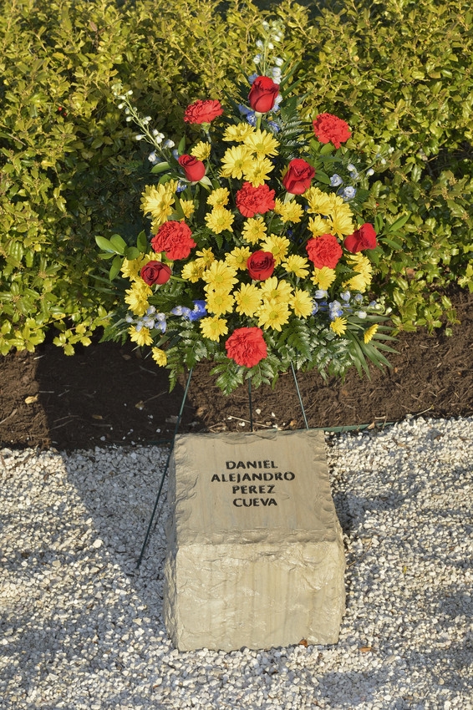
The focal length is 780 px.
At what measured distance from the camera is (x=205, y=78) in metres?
3.90

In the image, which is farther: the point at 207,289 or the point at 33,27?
the point at 33,27

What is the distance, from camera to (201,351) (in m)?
2.87

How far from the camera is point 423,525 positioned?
10.6ft

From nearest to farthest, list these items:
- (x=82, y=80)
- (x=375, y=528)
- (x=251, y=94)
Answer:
(x=251, y=94) < (x=375, y=528) < (x=82, y=80)

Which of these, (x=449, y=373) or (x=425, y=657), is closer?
(x=425, y=657)

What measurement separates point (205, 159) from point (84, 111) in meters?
1.06

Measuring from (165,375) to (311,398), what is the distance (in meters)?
0.74

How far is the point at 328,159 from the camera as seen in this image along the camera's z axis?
305 centimetres

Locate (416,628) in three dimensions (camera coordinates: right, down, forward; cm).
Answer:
(65, 99, 284)

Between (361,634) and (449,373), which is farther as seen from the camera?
(449,373)

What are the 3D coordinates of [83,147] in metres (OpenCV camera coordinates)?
(-0.72, -0.98, 3.70)

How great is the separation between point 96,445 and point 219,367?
1021mm

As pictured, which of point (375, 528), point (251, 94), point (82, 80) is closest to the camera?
point (251, 94)

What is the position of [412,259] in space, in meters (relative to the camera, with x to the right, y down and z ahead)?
(0.84, -0.46, 3.75)

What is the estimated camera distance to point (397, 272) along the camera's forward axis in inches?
149

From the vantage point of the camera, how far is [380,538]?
10.4 ft

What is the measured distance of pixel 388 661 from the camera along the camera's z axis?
2.73 m

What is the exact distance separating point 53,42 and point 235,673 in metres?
3.43

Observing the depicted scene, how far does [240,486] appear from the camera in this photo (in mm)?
2760

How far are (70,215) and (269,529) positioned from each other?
1813mm

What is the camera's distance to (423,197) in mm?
3742

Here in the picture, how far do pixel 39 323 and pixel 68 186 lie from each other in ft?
2.17
